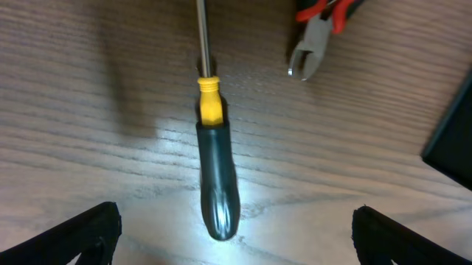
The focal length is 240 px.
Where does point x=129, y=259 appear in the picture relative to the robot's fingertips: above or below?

below

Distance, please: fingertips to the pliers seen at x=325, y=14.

10.3 cm

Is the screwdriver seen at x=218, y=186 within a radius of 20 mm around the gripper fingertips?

no

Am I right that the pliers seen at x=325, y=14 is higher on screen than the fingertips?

yes

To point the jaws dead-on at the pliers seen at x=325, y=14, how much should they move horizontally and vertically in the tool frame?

right: 4.4 cm / up: 7.3 cm

